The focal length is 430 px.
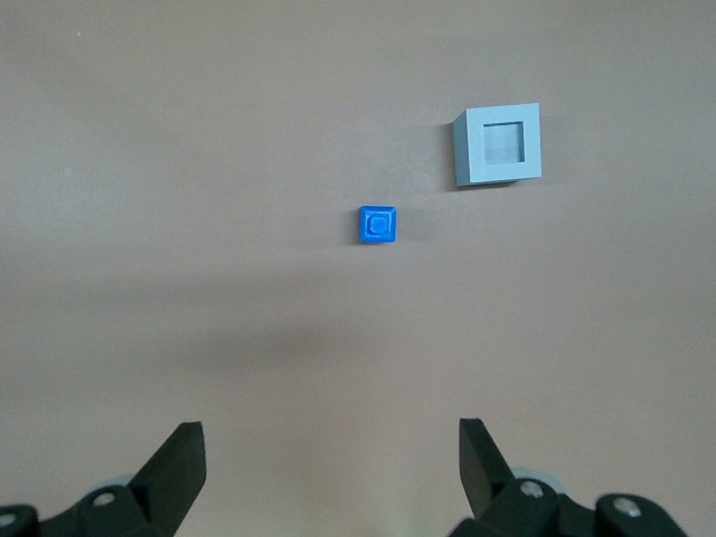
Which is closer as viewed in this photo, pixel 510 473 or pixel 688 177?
pixel 510 473

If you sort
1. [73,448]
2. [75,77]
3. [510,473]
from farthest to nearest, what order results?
[73,448]
[75,77]
[510,473]

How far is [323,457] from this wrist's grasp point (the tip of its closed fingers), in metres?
0.574

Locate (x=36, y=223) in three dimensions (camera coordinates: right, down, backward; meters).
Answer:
(-0.475, -0.067, -0.621)

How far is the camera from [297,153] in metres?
0.614

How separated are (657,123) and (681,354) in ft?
1.150

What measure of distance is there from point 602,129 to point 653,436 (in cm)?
48.5

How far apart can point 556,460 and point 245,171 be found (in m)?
0.653

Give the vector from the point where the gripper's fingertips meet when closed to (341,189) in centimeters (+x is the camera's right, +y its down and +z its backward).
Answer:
(-2.1, -16.8, -46.6)

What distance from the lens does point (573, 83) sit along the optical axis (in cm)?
60.5

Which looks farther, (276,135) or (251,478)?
(251,478)

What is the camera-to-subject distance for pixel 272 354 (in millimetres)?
650

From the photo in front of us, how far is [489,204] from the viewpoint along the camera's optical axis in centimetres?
62.6

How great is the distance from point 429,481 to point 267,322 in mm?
359

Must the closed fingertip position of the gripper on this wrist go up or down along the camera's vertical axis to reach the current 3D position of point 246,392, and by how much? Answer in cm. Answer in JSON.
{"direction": "down", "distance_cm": 13.5}

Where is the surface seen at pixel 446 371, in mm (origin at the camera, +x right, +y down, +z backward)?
(128, 157, -658)

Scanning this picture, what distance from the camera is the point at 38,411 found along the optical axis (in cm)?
65.8

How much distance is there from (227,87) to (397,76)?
239mm

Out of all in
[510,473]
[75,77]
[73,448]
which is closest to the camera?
[510,473]

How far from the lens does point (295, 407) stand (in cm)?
66.2

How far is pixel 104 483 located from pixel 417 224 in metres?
0.637

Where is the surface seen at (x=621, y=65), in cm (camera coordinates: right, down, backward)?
(36.5, -28.8, -60.3)

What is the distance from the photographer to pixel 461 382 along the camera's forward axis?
2.165 ft

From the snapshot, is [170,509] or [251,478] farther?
[251,478]

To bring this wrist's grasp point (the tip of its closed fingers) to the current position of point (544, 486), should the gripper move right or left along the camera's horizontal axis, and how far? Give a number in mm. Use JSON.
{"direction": "right", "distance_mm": 50}

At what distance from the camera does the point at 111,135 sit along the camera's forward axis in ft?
1.990

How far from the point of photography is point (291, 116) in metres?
0.607
